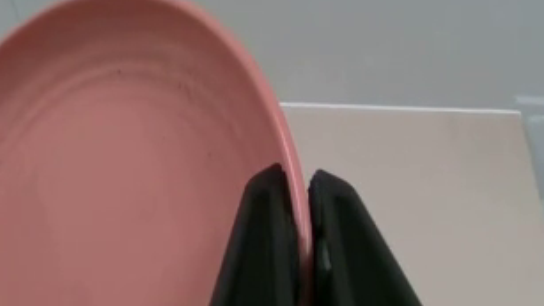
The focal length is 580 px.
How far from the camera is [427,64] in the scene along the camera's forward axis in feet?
2.177

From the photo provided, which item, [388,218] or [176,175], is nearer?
[176,175]

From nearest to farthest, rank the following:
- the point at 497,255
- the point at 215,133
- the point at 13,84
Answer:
the point at 215,133 → the point at 13,84 → the point at 497,255

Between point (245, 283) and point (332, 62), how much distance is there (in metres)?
0.617

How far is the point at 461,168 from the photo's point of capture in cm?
58.3

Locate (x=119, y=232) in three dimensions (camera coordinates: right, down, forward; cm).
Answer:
(-4.3, 2.3, 16.3)

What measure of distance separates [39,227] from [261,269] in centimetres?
11.3

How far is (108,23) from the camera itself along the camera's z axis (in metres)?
0.168

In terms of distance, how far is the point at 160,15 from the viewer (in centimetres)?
15.7

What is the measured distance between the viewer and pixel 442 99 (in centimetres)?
68.1

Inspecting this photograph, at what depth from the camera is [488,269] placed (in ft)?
1.526

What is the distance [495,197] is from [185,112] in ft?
1.485

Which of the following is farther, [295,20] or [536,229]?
[295,20]

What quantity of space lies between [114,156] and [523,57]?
0.569 metres

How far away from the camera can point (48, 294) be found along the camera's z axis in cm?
17.2

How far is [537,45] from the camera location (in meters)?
0.624

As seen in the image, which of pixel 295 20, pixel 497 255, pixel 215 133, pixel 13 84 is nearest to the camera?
pixel 215 133

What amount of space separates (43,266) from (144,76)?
0.218ft

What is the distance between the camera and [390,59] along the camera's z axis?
26.38 inches

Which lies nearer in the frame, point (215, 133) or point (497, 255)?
point (215, 133)

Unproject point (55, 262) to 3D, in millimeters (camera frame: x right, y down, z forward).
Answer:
(-66, 33, 173)

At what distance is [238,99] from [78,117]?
2.49 inches

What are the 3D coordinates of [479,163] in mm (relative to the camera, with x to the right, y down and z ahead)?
(206, 12, 589)
